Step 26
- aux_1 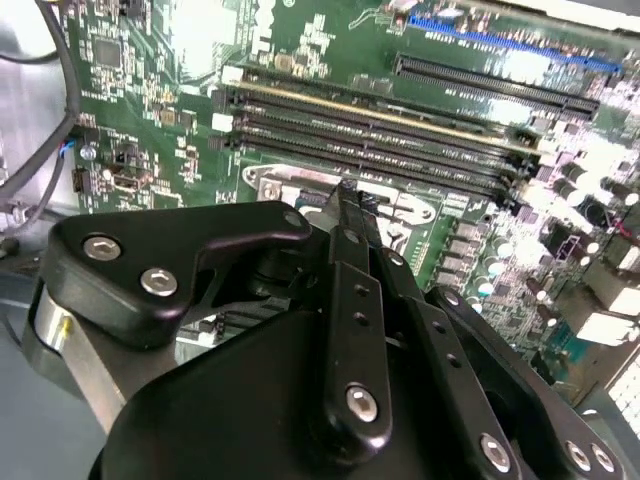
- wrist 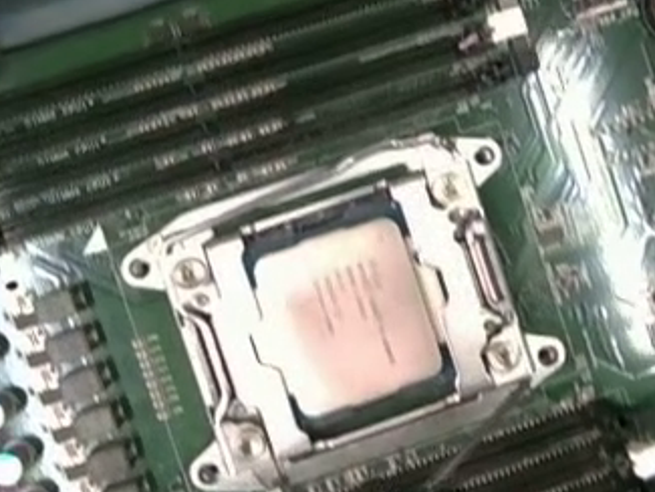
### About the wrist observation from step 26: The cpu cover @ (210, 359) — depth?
20.7 cm, roughly.

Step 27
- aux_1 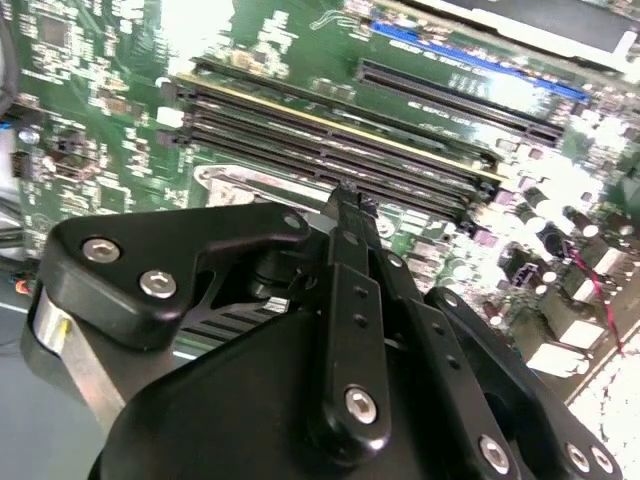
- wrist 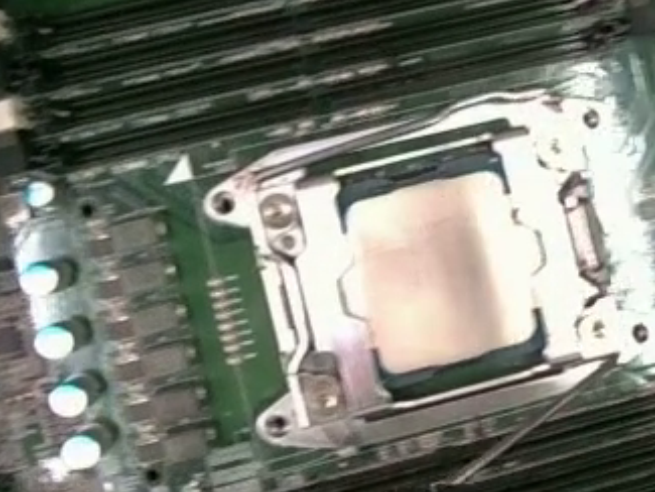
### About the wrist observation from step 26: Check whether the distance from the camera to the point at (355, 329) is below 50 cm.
Yes.

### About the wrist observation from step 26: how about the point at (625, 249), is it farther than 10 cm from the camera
Yes.

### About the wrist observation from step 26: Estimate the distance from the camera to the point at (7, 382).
It's roughly 21.0 cm from the lens.

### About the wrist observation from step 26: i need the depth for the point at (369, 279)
I'd say 20.2 cm.

